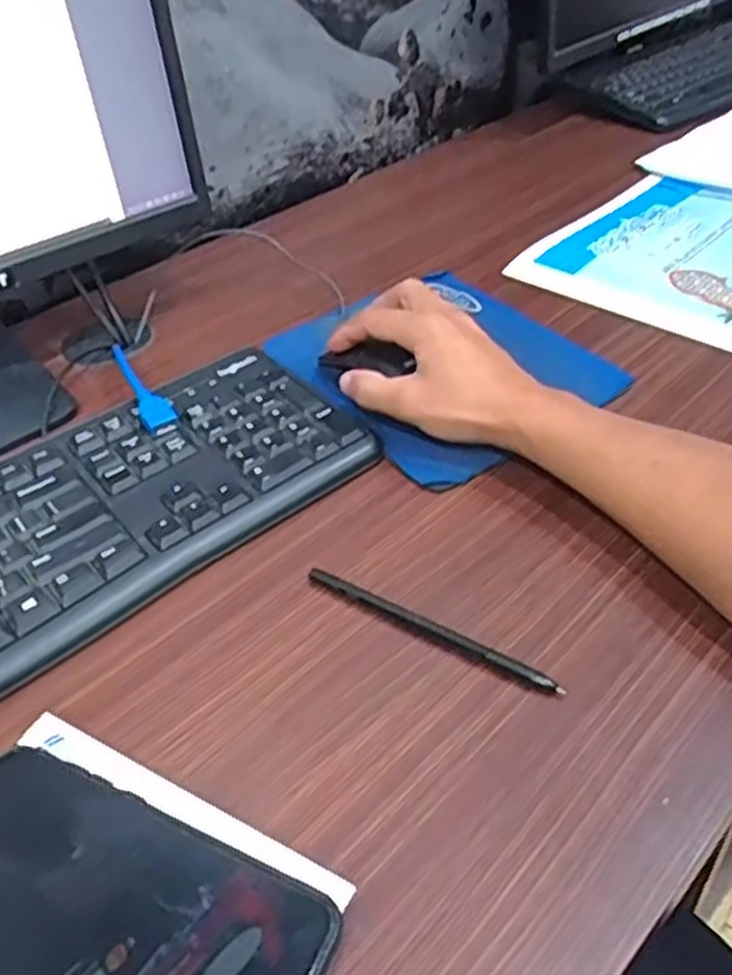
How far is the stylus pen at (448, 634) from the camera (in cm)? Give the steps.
Edge pixels: (308, 573), (563, 694)
Physical size parallel to the image plane ≈ 13.6 cm
Size in the image = √((563 - 308)² + (694 - 573)²) = 282 px
Focal length ≈ 820 px
Depth = focal length · physical size / size in the image = 820 · 13.6 / 282 = 39.5 cm
